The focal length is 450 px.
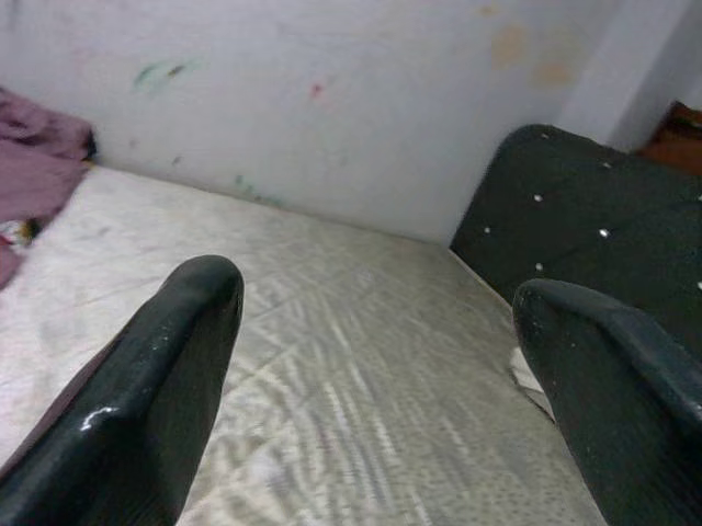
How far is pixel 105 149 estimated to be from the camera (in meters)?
1.238

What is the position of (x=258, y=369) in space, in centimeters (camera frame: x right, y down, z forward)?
(-15.9, 18.2, 74.4)

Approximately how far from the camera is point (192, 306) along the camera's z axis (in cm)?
7.6

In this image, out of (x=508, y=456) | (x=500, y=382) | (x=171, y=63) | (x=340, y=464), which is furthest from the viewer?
(x=171, y=63)

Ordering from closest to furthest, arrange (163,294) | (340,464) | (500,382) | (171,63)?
(163,294), (340,464), (500,382), (171,63)

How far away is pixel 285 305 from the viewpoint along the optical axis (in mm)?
952

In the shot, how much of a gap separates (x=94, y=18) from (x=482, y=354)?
1.266 meters

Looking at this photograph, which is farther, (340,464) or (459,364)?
(459,364)

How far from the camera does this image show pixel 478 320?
4.207 feet

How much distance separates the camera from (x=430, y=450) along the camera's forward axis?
2.379 feet

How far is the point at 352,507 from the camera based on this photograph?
1.894 ft

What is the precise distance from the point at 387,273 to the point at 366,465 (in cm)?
73.0

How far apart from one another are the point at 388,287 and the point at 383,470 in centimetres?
63.5

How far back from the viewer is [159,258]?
36.70 inches

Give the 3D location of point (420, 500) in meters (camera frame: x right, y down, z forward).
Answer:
(0.095, 0.339, 0.630)

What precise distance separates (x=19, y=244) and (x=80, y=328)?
9.09 inches

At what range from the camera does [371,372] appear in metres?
0.855

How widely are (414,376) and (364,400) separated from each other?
16.4cm

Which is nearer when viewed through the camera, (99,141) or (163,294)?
(163,294)

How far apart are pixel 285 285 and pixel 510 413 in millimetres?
556

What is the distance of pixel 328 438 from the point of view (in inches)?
26.26

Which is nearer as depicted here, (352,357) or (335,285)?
(352,357)

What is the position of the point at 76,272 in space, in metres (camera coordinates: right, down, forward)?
(-0.495, 0.020, 0.794)
